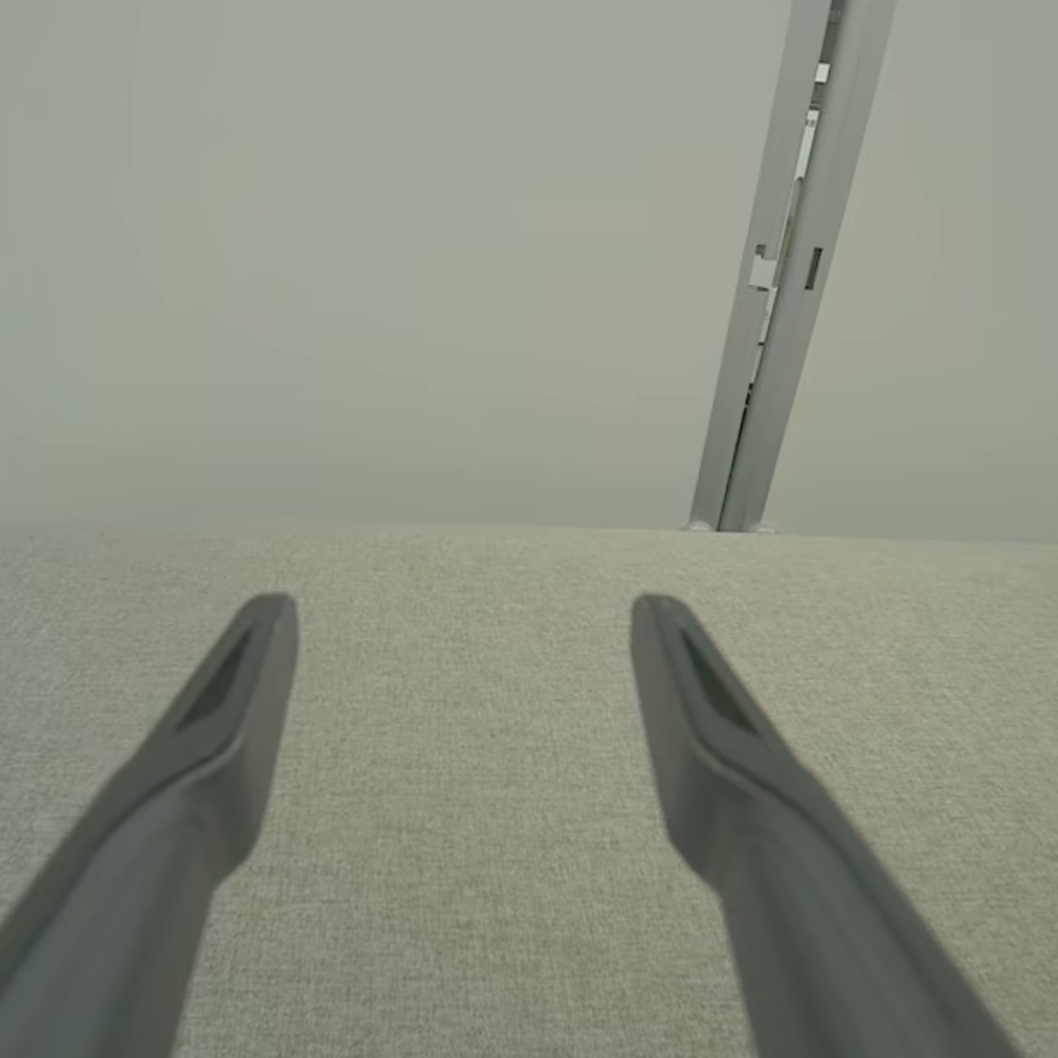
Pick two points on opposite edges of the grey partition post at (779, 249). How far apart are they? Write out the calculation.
Actual size ≈ 7.7 cm
Edges: (744, 243), (830, 260)
Size in pixels = √((830 − 744)² + (260 − 243)²) = 88 px
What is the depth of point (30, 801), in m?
0.293
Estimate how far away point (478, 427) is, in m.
0.781
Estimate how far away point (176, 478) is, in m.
0.804
